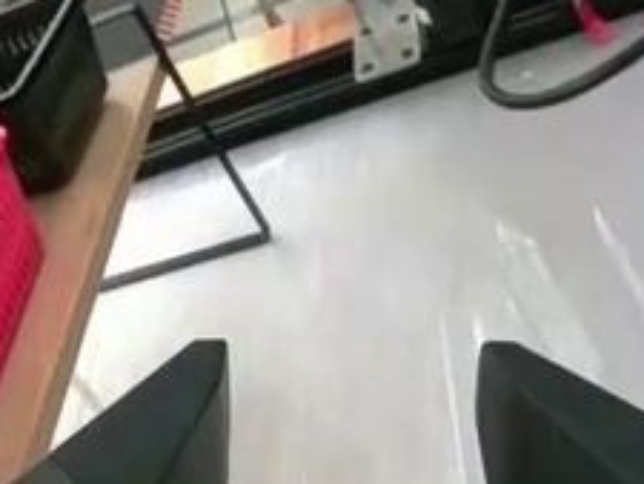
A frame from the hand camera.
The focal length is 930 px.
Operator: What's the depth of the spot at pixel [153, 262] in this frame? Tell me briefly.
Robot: Somewhere near 63.8 centimeters.
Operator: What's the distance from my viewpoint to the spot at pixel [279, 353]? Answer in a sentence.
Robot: Its depth is about 52.9 centimeters.
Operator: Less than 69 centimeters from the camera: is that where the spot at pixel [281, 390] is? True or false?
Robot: true
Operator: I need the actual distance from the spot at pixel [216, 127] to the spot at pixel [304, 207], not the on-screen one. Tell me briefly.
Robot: Roughly 13.2 centimeters.
